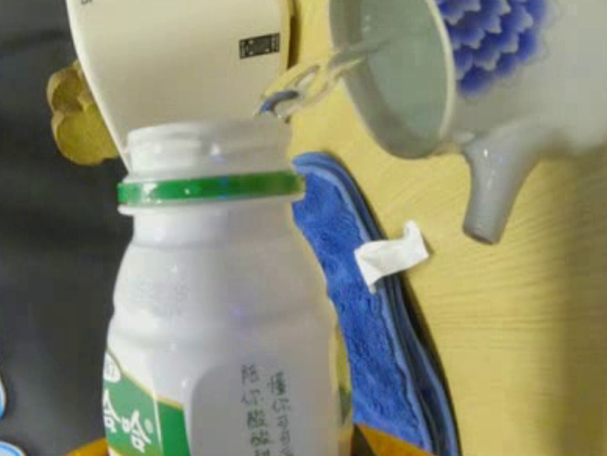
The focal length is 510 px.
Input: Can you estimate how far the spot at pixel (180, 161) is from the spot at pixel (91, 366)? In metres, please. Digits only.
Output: 0.447
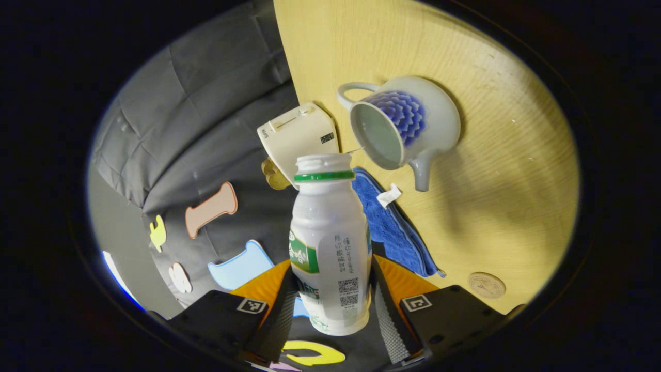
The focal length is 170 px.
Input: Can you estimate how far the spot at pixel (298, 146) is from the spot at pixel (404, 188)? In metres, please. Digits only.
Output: 0.229
